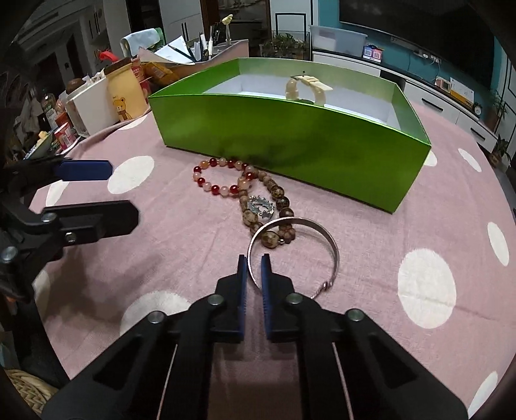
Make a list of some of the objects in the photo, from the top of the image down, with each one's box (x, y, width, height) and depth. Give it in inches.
- white cabinet: [313, 53, 68, 24], 49.7 in
- green box: [149, 58, 282, 155], 4.5 in
- yellow bear container: [104, 58, 44, 64], 11.8 in
- red beaded bracelet: [193, 157, 62, 40], 6.5 in
- silver crown ring: [247, 195, 27, 25], 6.2 in

